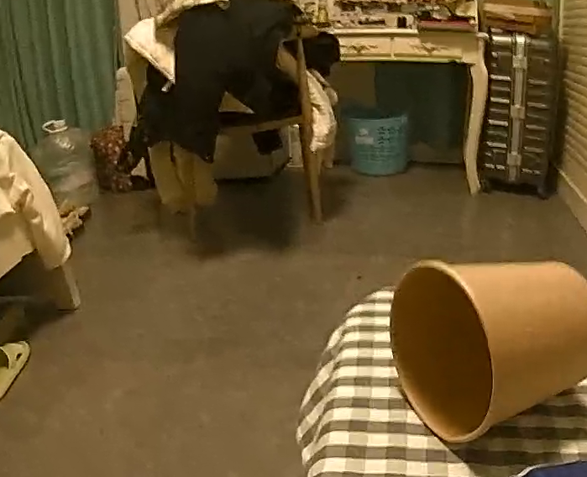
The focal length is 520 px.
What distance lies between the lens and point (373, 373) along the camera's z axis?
29.6cm

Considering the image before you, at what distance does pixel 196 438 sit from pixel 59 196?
72.87 inches

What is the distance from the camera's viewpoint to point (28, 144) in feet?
10.355

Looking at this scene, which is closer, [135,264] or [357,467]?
[357,467]

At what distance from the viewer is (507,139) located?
2.061 metres

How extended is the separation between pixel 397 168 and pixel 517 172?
1.893 ft

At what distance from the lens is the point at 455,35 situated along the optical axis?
1964mm

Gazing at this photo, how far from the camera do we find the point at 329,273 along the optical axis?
5.117ft

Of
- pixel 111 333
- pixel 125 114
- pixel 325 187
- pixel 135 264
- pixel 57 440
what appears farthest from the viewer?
pixel 125 114

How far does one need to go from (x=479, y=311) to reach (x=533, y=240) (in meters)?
1.680

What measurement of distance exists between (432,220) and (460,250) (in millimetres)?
286

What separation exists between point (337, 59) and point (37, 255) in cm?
120.5

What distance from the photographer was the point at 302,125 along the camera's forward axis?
1778 millimetres

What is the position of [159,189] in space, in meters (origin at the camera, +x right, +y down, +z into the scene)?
(-0.510, -0.204, 1.953)

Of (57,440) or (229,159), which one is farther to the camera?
(229,159)

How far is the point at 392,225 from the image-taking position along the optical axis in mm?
1878

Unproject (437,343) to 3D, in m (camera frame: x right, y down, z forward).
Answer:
(0.077, 0.055, 0.267)

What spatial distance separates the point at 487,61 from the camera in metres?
1.975

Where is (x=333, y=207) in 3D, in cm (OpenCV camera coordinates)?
(15.9, -12.8, 208.8)

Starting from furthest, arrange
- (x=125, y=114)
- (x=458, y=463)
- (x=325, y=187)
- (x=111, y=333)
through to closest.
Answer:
(x=125, y=114)
(x=325, y=187)
(x=111, y=333)
(x=458, y=463)

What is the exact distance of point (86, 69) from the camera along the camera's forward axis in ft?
9.652

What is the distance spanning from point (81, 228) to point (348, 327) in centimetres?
212.9

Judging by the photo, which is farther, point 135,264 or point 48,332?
point 135,264
